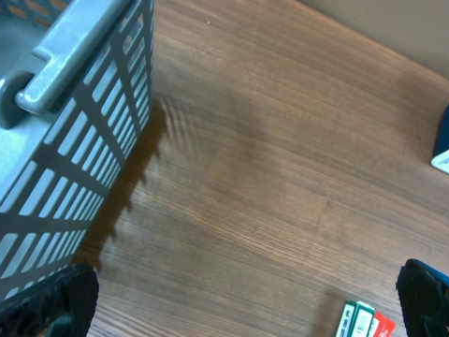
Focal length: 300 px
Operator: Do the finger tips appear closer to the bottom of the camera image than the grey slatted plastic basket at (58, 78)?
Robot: yes
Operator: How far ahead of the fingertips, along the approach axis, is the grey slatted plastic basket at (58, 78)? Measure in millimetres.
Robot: 52 millimetres
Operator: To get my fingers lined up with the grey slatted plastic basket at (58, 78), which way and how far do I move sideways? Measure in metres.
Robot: 0.074 metres to the left
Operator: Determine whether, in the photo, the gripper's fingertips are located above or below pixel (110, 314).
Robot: above
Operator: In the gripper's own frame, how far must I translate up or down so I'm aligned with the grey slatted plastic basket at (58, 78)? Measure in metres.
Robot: 0.052 metres up
